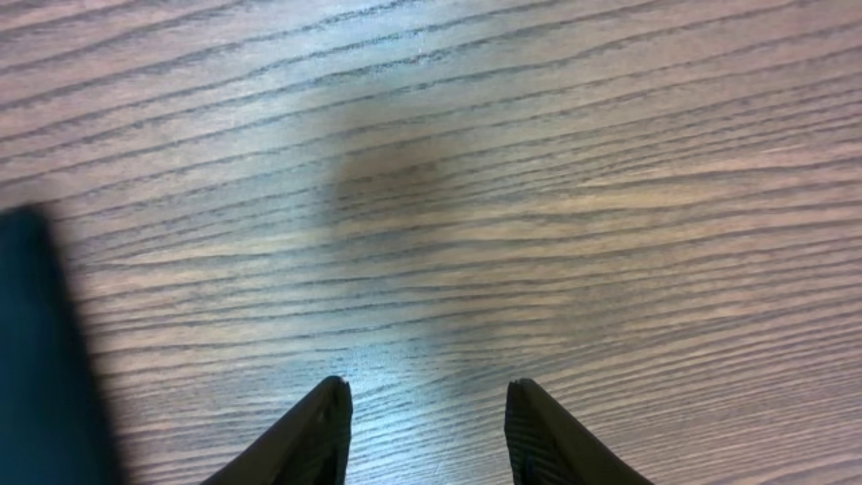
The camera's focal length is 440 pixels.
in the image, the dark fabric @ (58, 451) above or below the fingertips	below
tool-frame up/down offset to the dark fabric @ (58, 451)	down: 8.4 cm
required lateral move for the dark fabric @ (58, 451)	left
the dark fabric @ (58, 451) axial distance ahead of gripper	5.4 cm
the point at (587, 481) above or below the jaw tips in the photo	below
